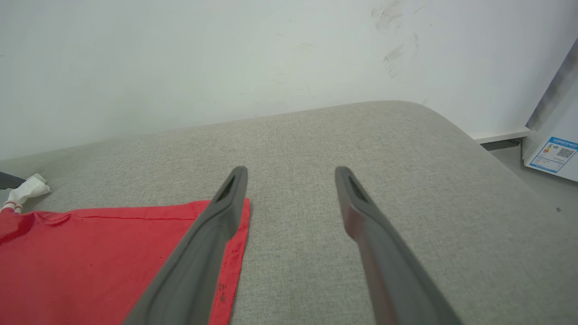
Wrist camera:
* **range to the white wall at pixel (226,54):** 19.2 inches
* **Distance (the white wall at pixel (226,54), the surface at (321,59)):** 8.5 inches
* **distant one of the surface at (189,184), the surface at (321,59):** the surface at (321,59)
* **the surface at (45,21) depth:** 16.2 inches
